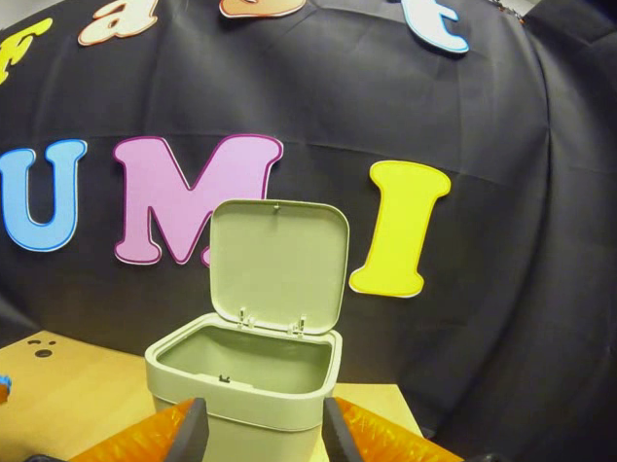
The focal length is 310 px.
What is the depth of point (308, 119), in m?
0.518
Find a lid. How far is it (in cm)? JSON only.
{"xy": [276, 237], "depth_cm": 42.7}
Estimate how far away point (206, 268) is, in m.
0.635
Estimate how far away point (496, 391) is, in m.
0.544
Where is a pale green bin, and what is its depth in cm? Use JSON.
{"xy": [250, 356], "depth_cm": 48.9}
